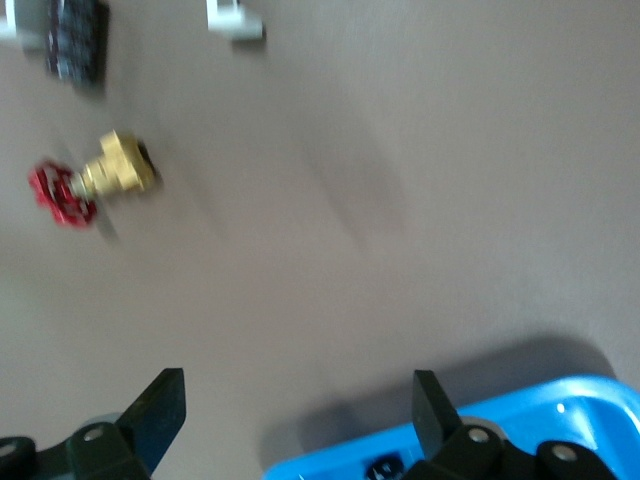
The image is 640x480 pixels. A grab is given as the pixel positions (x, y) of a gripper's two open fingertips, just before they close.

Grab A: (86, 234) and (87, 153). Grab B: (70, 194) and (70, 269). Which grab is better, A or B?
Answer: A

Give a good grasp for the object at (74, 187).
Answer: [[94, 152], [119, 206]]

